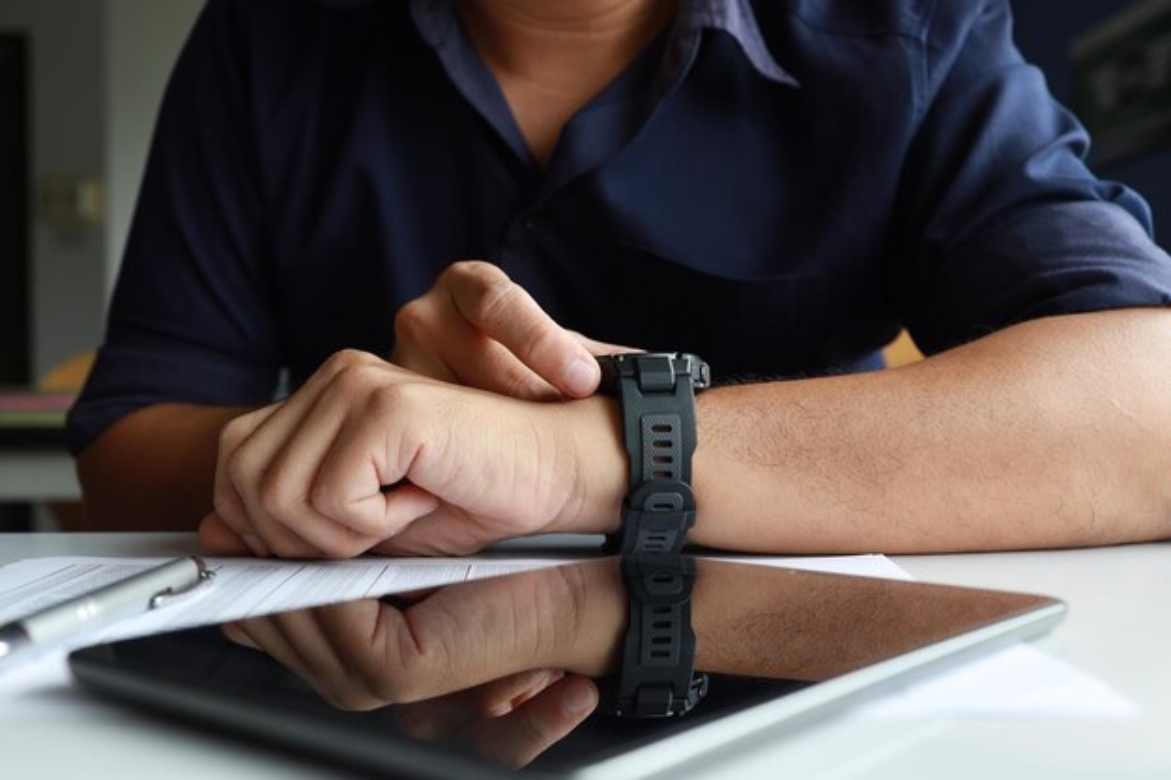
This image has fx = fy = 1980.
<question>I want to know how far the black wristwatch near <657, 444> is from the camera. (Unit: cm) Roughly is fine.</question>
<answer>The depth at the black wristwatch near <657, 444> is 62 centimetres.</answer>
